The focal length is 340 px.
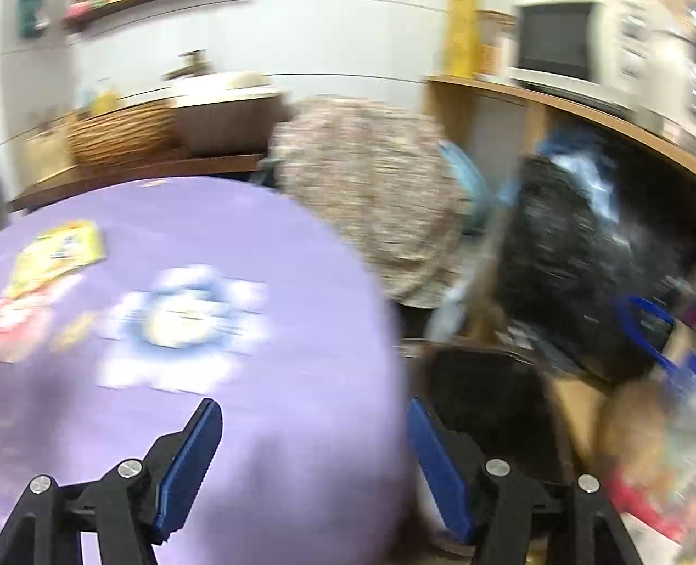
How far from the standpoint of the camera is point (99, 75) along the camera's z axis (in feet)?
2.62

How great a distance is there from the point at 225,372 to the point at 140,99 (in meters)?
1.20

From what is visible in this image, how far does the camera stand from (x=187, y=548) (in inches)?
4.14

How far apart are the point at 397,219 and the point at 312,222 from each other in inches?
16.78

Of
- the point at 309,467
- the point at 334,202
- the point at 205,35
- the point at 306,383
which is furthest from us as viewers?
the point at 205,35

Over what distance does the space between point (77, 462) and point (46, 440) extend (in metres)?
0.04

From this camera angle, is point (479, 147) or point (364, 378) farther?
point (479, 147)

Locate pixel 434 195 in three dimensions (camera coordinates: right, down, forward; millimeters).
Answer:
(197, -200, 732)

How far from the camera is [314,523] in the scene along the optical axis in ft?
0.41

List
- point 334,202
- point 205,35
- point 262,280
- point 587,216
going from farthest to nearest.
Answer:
point 205,35 > point 334,202 > point 587,216 > point 262,280

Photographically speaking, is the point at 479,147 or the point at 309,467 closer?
the point at 309,467

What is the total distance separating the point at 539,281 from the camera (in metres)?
0.45

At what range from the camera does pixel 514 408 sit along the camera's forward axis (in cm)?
46.1

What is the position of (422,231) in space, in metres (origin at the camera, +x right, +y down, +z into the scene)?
(0.178, -0.123, 0.783)

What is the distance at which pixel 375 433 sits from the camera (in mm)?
170

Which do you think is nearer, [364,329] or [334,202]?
[364,329]

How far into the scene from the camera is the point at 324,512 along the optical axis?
0.13m

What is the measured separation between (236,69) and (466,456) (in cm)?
120.2

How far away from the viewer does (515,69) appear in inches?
25.14

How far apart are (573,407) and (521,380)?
106mm

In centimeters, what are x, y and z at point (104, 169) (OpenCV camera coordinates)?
(-60.3, -30.8, 65.6)

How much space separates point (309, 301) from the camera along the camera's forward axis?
25.6 centimetres

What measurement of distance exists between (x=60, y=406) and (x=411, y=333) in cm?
98.9
